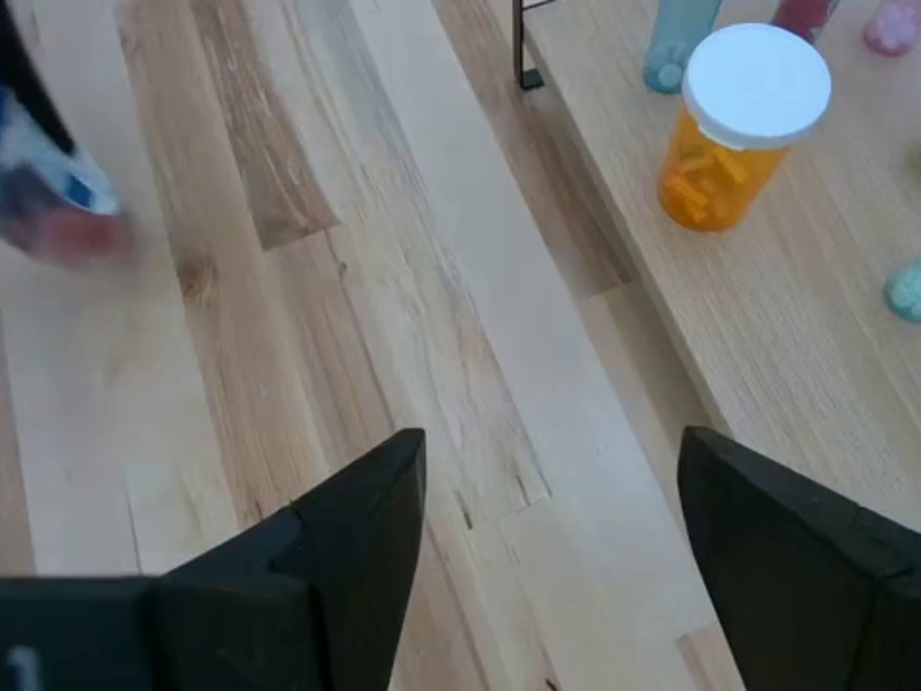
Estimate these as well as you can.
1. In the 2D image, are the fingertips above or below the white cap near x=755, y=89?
Below.
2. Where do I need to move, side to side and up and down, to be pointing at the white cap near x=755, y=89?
2.8 in right, then 2.5 in up.
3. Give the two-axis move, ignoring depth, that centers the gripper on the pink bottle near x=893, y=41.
6.5 in right, then 3.5 in up.
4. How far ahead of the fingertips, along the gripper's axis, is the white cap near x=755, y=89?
4.6 in.
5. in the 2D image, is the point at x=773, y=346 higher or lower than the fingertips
Higher.
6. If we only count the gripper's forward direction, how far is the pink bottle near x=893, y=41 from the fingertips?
8.2 in.
